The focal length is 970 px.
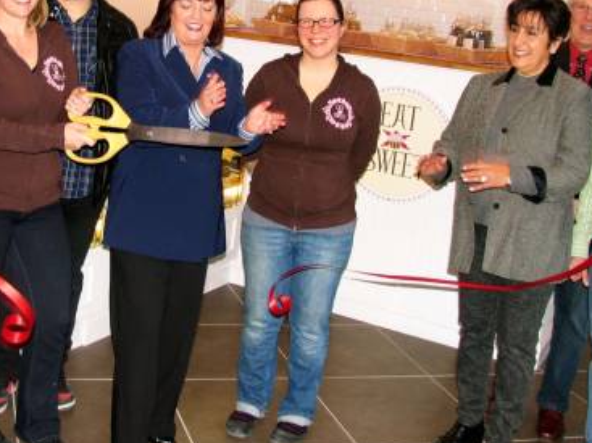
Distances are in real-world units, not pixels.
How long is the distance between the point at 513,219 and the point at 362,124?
56 centimetres

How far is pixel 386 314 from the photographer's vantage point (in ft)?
15.6

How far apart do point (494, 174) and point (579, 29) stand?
1.05 metres

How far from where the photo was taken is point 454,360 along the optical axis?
4.40 metres

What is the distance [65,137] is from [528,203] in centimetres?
142

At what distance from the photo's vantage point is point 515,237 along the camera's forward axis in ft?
9.97

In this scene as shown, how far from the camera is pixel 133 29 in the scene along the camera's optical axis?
325cm

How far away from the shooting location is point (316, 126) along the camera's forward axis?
10.1ft

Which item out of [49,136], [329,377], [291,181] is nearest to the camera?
[49,136]

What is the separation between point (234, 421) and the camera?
335cm

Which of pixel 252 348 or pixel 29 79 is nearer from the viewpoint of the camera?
pixel 29 79

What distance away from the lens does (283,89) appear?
10.2 feet

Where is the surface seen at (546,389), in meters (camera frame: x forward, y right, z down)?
(3.74, 0.93, 0.63)

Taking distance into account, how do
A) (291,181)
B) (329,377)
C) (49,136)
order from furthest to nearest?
(329,377) > (291,181) > (49,136)

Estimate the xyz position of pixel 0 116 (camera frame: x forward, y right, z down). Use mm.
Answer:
(2658, -826, -293)

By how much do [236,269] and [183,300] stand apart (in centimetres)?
217

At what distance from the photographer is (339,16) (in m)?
3.04

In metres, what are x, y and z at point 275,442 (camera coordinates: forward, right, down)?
(3.31, -0.07, 0.75)

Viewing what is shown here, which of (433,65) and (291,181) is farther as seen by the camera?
(433,65)

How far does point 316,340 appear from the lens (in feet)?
10.8

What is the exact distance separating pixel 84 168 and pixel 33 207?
36 centimetres

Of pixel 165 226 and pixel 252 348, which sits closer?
pixel 165 226

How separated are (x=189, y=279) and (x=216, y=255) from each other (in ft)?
0.41
